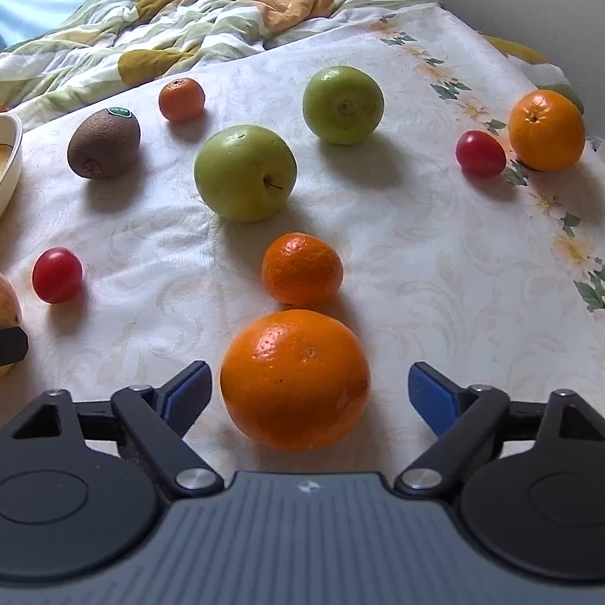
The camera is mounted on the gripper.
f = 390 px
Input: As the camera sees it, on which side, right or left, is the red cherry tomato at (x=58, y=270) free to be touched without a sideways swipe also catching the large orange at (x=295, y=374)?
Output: left
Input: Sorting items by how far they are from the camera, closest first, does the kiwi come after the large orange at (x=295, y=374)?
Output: yes
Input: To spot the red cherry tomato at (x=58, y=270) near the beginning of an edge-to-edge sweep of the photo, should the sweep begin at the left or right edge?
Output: left
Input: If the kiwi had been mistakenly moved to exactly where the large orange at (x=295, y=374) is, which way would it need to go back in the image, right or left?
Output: left
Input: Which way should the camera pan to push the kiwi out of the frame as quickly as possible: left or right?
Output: right
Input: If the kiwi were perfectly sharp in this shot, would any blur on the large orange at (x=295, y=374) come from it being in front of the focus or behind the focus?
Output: in front of the focus
